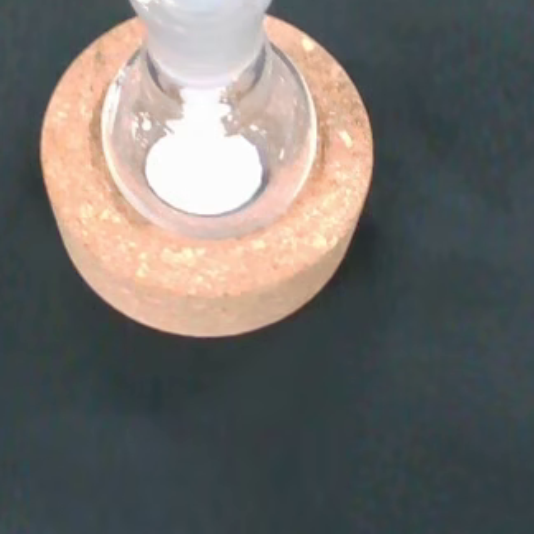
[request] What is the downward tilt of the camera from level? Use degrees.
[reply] ~67°
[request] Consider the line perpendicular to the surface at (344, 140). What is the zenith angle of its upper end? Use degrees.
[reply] ~4°
